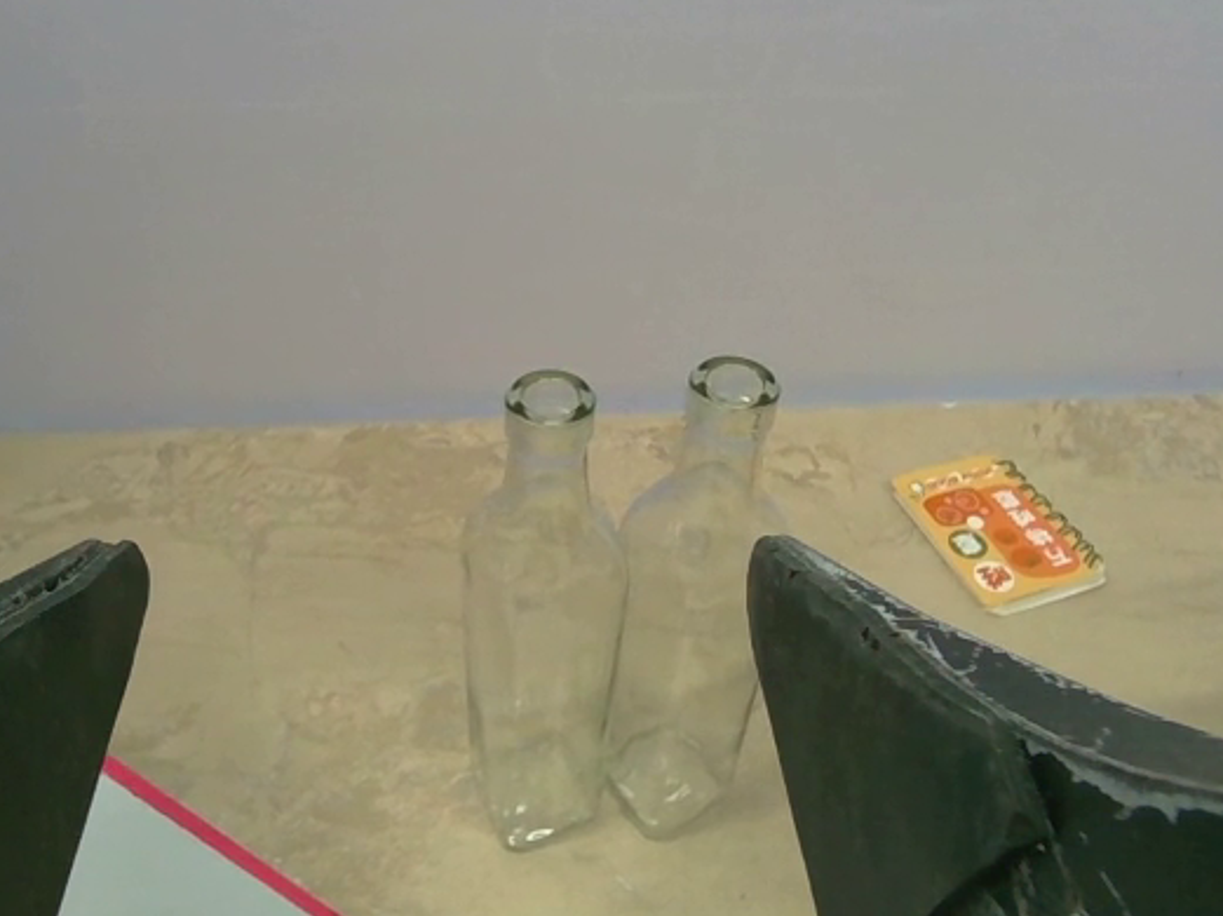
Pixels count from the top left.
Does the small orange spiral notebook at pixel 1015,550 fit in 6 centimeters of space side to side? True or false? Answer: False
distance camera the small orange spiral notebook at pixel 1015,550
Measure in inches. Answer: It's 23.5 inches away.
